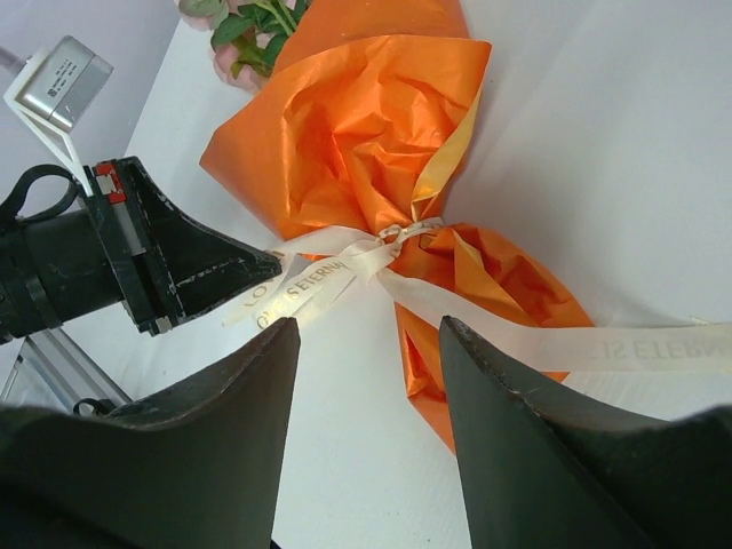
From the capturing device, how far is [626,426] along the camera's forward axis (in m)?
0.061

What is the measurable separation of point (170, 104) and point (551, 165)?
1.486 feet

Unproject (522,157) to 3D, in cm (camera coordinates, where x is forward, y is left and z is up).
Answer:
(31.8, -10.7, 7.7)

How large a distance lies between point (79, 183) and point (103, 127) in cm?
42.2

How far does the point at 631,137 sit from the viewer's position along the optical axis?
11.24 inches

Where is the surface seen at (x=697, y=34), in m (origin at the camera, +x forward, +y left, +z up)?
(0.279, -0.202, 0.143)

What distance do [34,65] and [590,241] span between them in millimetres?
318

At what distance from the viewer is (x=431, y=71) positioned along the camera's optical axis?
0.280m

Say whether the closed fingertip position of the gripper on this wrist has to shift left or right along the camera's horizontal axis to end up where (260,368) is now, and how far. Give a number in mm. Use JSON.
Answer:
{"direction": "left", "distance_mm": 24}

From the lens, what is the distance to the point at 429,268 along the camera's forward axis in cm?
28.6

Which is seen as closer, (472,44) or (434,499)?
(472,44)

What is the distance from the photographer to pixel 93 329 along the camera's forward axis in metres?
0.542

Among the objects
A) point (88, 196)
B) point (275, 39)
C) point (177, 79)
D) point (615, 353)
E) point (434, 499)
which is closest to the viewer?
point (88, 196)

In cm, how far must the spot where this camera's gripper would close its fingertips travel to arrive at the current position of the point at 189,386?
6.9

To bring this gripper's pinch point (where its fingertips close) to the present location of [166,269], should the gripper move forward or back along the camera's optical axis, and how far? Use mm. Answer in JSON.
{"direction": "forward", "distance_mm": 104}

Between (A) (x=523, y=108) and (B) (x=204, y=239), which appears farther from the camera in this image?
(A) (x=523, y=108)

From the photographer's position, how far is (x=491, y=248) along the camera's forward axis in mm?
281

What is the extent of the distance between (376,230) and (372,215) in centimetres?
1.1

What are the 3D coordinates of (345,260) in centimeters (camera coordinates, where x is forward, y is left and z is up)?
(29.6, 1.5, 0.5)

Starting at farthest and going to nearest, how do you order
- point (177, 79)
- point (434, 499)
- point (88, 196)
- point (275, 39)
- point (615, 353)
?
point (177, 79) → point (275, 39) → point (434, 499) → point (615, 353) → point (88, 196)

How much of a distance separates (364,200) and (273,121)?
79 mm

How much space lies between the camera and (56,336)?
0.575 m

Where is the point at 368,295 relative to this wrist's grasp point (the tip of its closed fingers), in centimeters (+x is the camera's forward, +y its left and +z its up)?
(21.0, -0.1, -0.5)

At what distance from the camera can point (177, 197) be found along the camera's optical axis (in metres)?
0.503

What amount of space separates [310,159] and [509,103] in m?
0.150

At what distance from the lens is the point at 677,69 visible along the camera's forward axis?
28.0 centimetres
